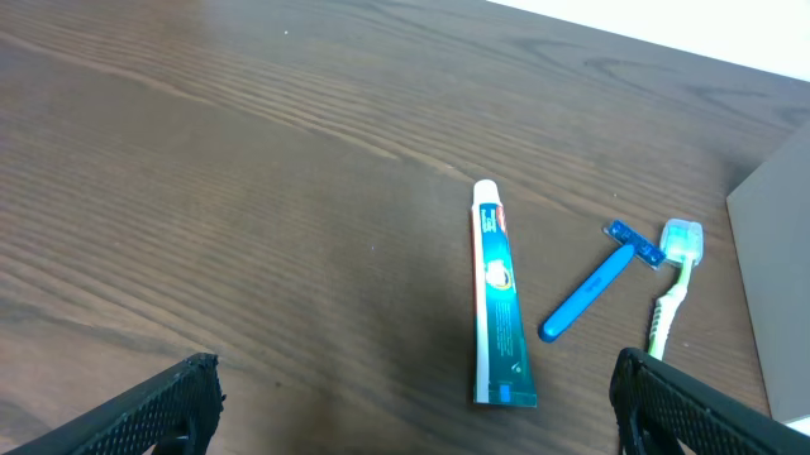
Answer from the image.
Query: For someone opposite the camera, to bring the toothpaste tube @ (x=504, y=384) closer to the toothbrush @ (x=681, y=238), should I say move it to your left or right?
Result: left
Query: Two claims: the blue razor @ (x=637, y=247) is to the left of the toothpaste tube @ (x=504, y=384), or the blue razor @ (x=637, y=247) is to the right of the toothpaste tube @ (x=504, y=384), from the camera's view. Which direction appears in the true claim: left or right?
Result: right
Query: After a vertical cut through the gripper's center, which piece, left or right, should I keep to get rid of the toothbrush @ (x=681, y=238)?
Result: left
Query: Would the blue razor @ (x=637, y=247) be in the half of this photo touching the neighbouring image if the neighbour went on the left?
Result: no
